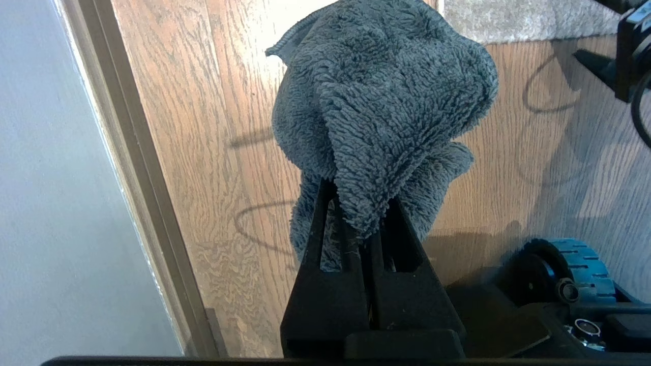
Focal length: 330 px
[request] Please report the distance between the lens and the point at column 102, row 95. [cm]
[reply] 39.1 cm.
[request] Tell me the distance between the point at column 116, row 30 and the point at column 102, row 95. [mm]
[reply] 92 mm.
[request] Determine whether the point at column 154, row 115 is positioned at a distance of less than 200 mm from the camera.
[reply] No.
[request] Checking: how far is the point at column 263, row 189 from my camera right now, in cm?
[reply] 51.1 cm.
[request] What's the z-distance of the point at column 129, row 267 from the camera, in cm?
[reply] 44.2 cm.
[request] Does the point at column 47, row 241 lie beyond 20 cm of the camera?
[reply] Yes.
